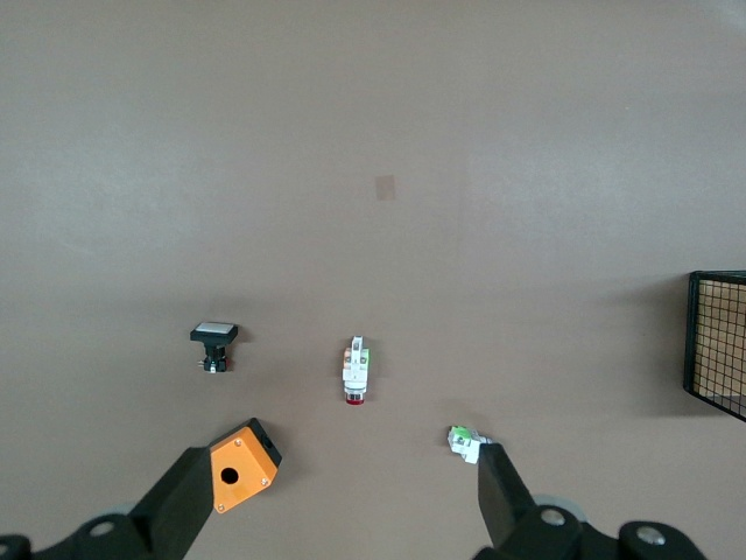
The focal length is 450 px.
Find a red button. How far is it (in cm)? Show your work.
Location: (353, 371)
Endpoints: (352, 404), (358, 336)
Apparent span = √((358 − 352)² + (404 − 336)²) = 68 px
True span ≈ 8.3 cm
Depth = focal length × true span ÷ apparent span = 450 × 8.3 ÷ 68 = 54.9 cm
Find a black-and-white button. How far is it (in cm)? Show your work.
Location: (213, 345)
Endpoints: (214, 322), (214, 372)
Apparent span = 372 − 322 = 50 px
True span ≈ 6.5 cm
Depth = focal length × true span ÷ apparent span = 450 × 6.5 ÷ 50 = 58.5 cm
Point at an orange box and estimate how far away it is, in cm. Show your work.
Location: (244, 467)
Endpoints: (218, 443), (251, 496)
Apparent span = √((251 − 218)² + (496 − 443)²) = 62 px
True span ≈ 7.4 cm
Depth = focal length × true span ÷ apparent span = 450 × 7.4 ÷ 62 = 53.7 cm
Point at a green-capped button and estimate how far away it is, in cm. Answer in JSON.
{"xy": [466, 441], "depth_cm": 55.9}
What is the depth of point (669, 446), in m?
0.591
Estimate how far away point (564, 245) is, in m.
0.564
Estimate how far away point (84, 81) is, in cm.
55.1
